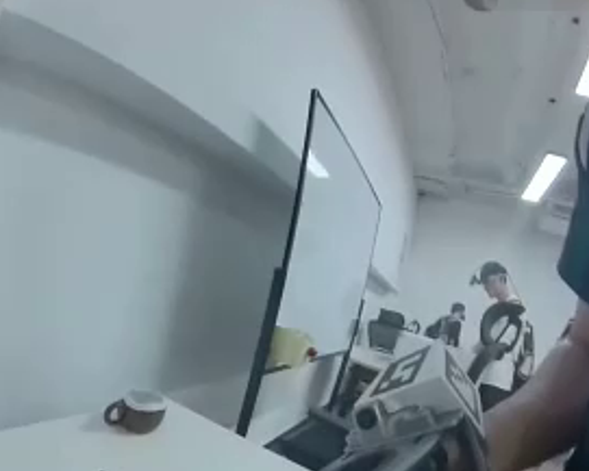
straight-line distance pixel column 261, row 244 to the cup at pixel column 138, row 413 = 106.5 centimetres
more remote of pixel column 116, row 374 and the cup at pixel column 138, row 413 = pixel column 116, row 374
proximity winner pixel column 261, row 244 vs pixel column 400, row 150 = pixel column 261, row 244
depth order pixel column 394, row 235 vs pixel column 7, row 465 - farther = pixel column 394, row 235
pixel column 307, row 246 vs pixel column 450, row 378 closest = pixel column 450, row 378
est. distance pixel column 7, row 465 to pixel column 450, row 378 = 55.3 centimetres
